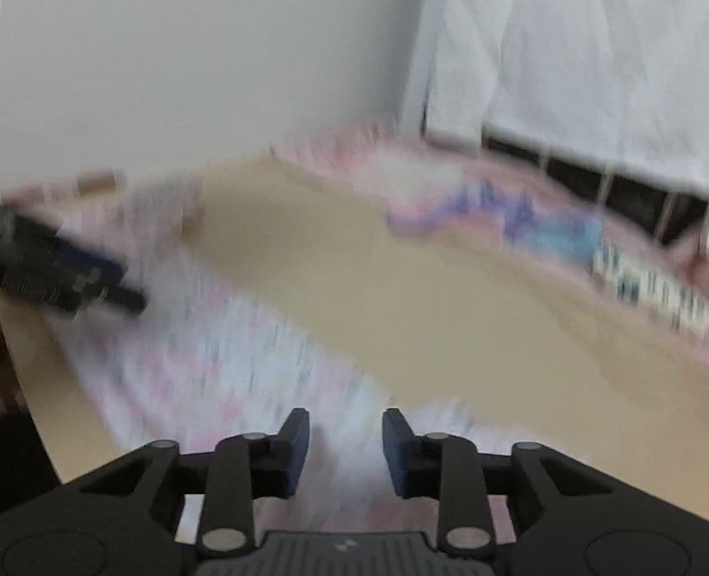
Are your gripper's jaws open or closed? Open, with a gap between them
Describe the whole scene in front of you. Your black gripper is at the bottom, over a tan surface with a white and pink patterned cloth spread across it. Pink, purple, blue and patterned fabrics lie along the far edge, with white cloth hanging in front of a dark area at the upper right. A pale wall is behind, another dark mechanical object reaches in from the left, and the image is blurry.
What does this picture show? A blurry view over a tan surface with a pale, pink-patterned cloth lying across it and other fabrics along the far edge, seen past a black gripper.
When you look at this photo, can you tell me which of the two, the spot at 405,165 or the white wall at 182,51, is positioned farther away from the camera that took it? the spot at 405,165
